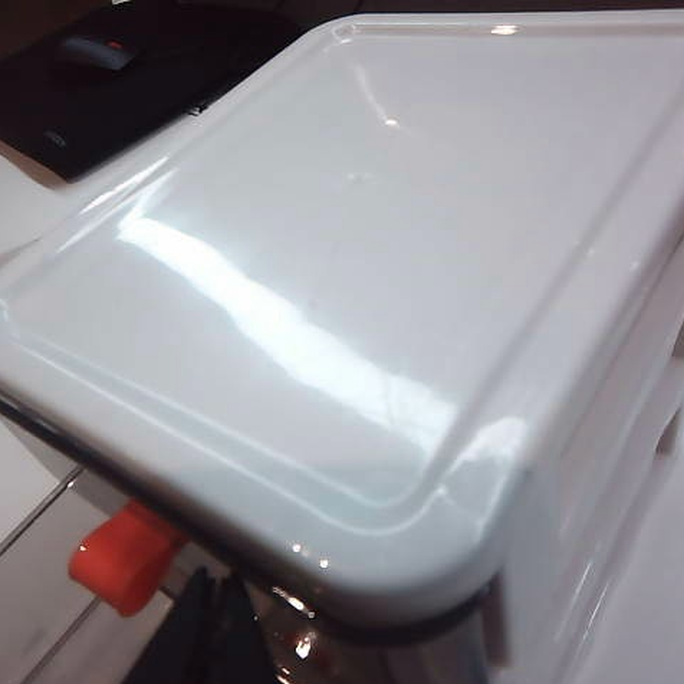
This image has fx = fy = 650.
Operator: how far in front of the tool tip is the top handle at (122, 552), along the approach
Robot: Approximately 2.0 cm.
Operator: Must the jaws be moved left so they line up with the top handle at (122, 552)?
Robot: Yes.
Operator: If we only count the gripper's forward direction, how far is the white-framed drawer at (388, 288) from the fingertips?
Robot: Roughly 4.5 cm ahead of the tips.
Operator: how far should the hand go to the side and up or down to be in front of the white-framed drawer at (388, 288)
Robot: You'd go 2.8 cm right and 2.8 cm up.
